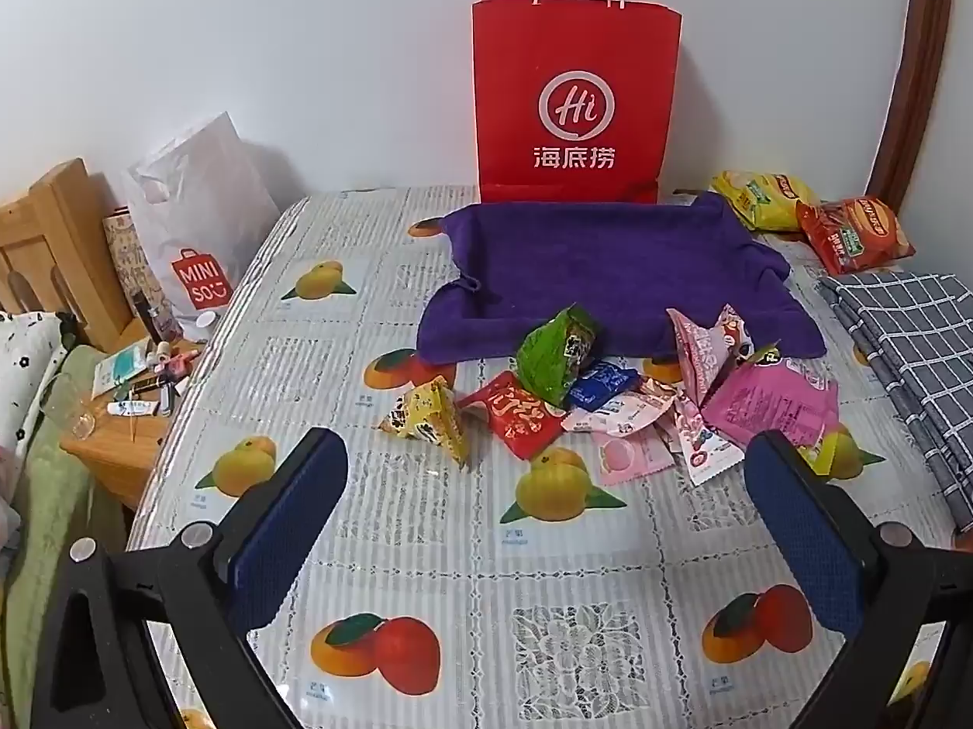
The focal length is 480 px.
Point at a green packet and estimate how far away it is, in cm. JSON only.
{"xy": [553, 355], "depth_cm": 35.4}
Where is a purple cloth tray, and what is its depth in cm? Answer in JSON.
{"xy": [600, 263], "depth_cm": 52.3}
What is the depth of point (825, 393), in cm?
33.8
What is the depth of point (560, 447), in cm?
34.9
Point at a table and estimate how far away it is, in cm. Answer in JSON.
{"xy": [429, 542], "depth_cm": 27.9}
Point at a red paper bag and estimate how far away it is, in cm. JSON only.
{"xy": [577, 100], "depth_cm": 49.2}
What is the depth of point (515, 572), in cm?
26.8
